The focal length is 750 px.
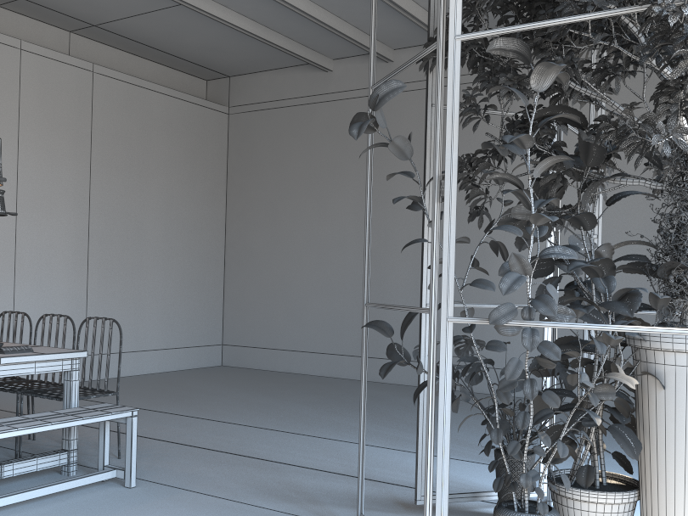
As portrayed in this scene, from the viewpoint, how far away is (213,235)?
434 inches

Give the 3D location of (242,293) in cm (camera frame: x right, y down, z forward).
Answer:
(-149, 52, 1104)

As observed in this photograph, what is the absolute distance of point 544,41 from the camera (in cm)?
333

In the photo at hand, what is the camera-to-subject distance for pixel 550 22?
2.83 metres

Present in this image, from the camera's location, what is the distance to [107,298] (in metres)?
9.34

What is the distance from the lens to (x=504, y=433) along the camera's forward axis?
3645 mm

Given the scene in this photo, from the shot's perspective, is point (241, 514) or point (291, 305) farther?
point (291, 305)

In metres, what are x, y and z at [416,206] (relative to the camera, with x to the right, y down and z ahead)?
(0.32, -0.23, 3.34)

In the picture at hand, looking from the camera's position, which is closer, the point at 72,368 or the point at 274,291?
the point at 72,368

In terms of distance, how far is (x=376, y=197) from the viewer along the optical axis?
32.5 feet

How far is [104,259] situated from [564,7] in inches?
288

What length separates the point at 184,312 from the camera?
10510 millimetres

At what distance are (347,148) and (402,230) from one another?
1.41 meters

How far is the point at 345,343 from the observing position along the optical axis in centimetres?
1007

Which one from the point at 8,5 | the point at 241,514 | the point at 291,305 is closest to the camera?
the point at 241,514

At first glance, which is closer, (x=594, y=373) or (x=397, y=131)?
(x=594, y=373)

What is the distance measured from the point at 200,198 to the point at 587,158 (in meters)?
7.88

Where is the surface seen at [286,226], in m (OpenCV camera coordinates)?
(-0.81, -0.45, 10.66)

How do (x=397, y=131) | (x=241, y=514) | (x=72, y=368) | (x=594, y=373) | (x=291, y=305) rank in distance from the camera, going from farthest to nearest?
(x=291, y=305) → (x=397, y=131) → (x=72, y=368) → (x=241, y=514) → (x=594, y=373)

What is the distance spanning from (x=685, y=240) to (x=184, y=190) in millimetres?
8136

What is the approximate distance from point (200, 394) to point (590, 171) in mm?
5609

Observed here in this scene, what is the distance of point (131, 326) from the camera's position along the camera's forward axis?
9670 millimetres

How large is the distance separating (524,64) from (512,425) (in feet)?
5.94
